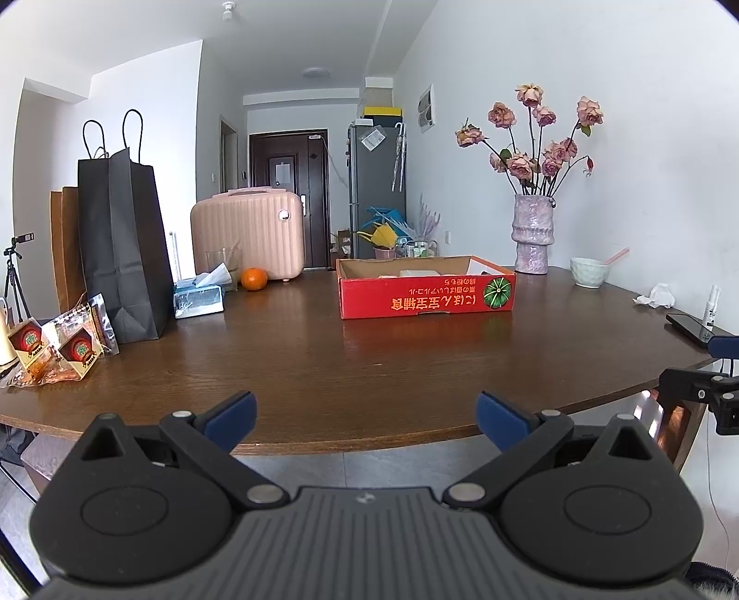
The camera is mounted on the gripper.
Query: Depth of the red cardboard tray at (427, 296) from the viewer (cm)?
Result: approx. 58.5 cm
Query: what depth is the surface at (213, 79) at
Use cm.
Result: approx. 268.1 cm
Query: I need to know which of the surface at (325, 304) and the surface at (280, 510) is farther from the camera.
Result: the surface at (325, 304)
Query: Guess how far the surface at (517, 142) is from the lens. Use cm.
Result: approx. 126.3 cm
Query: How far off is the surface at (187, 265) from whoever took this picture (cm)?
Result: approx. 283.0 cm
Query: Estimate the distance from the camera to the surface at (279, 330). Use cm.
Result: approx. 54.5 cm
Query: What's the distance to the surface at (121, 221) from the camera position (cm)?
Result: approx. 44.1 cm
